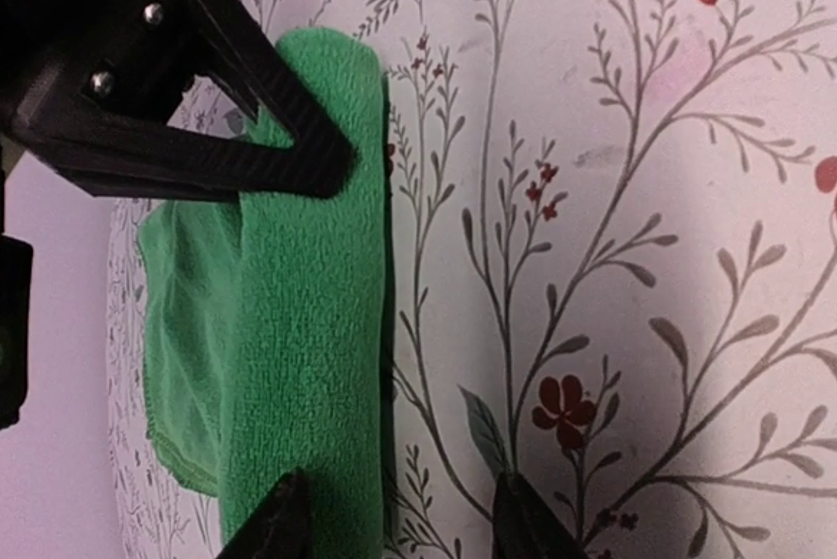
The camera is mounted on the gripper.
> Determine the lateral and vertical displacement of the end effector required to align it with the green towel at pixel 266,286 in the end effector's frame.
Left by 3.2 cm, up by 3.1 cm
> What is the depth gap between the gripper fingertips and the green towel at pixel 266,286, along the approach direction only?
Approximately 3.4 cm
